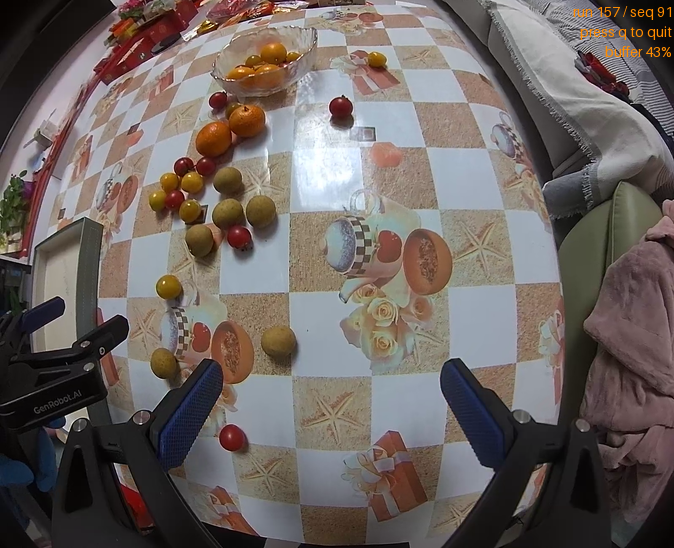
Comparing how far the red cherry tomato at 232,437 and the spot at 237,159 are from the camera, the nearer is the red cherry tomato at 232,437.
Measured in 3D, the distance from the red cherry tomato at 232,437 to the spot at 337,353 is 115 mm.
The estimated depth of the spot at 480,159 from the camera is 194 mm.
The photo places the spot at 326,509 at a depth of 174 mm.
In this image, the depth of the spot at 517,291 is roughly 177 mm.
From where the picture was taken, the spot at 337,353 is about 194 mm away.
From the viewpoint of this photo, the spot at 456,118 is 203 mm away.
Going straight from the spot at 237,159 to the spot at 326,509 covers 347 mm.
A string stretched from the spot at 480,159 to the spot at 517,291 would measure 127 mm.
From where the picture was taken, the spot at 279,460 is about 186 mm away.
